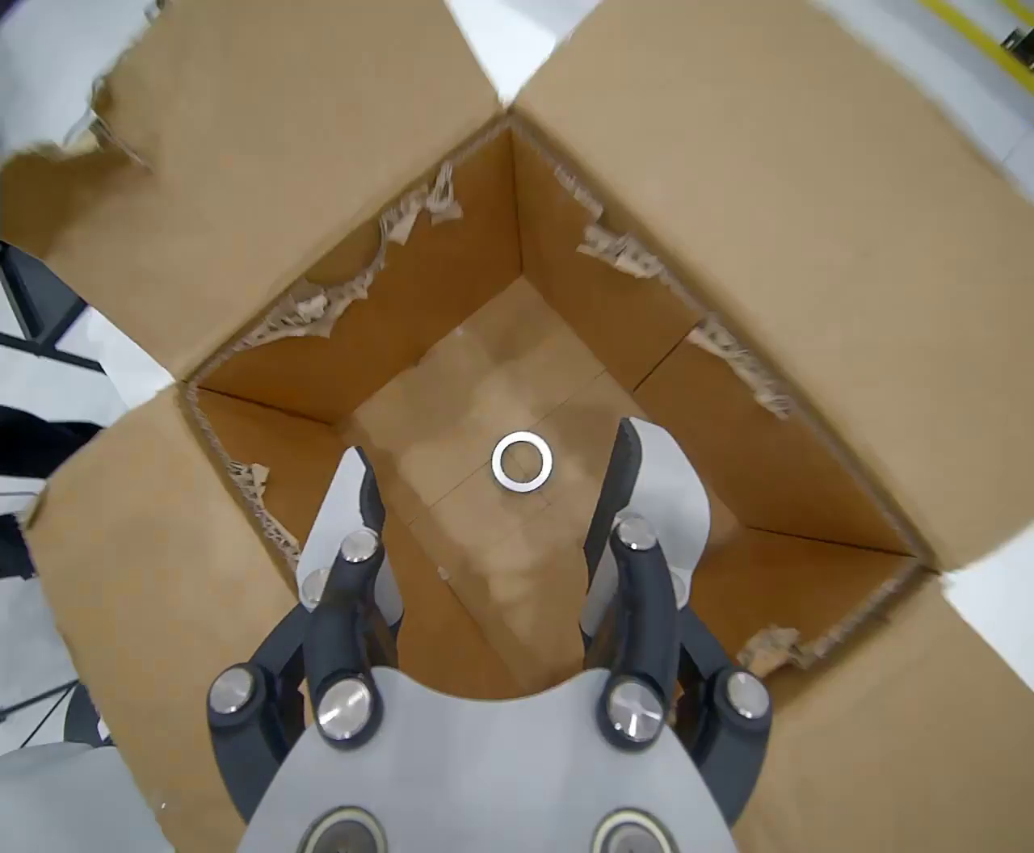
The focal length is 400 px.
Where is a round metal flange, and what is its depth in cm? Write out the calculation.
Location: (533, 439)
Endpoints: (491, 462), (552, 462)
Apparent size = 552 - 491 = 61 px
Actual size ≈ 5.1 cm
Distance = focal length · actual size / apparent size = 400 · 5.1 / 61 = 33.4 cm
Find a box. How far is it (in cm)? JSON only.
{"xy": [716, 226], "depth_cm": 18.0}
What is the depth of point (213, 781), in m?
0.17
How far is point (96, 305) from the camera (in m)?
0.19
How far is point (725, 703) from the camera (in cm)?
7.5
